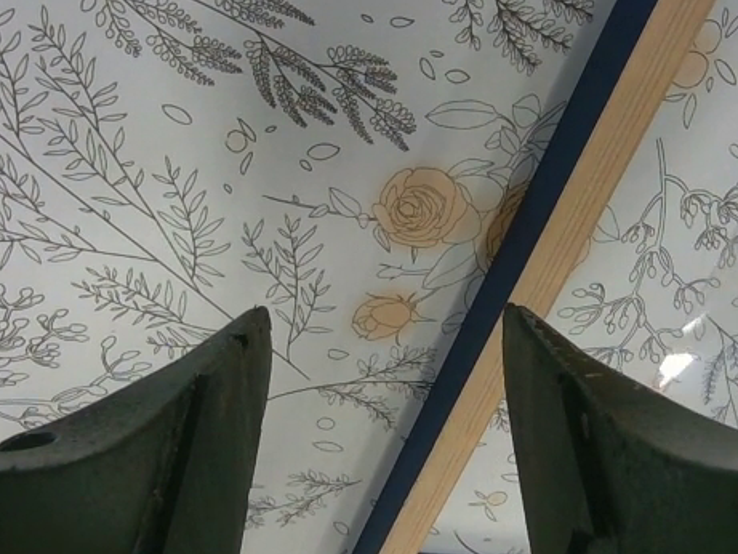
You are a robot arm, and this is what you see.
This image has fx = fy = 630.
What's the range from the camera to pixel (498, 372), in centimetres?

19.9 centimetres

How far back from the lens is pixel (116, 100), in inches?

6.3 inches

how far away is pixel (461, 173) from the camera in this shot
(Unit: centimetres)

18.3 centimetres

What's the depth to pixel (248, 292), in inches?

7.6 inches

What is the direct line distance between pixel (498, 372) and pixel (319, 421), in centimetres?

6.7 centimetres

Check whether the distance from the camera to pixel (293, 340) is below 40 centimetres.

yes

